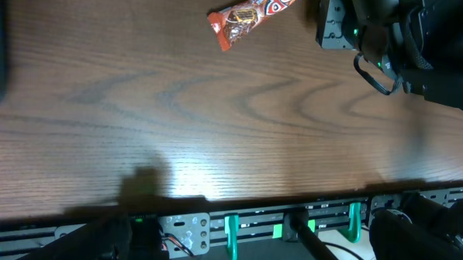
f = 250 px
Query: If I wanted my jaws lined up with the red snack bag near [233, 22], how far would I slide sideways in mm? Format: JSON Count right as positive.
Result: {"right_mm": -23}
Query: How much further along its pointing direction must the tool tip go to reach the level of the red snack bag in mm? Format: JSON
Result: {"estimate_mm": 311}
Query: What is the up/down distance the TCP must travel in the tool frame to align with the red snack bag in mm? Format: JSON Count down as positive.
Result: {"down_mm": -59}
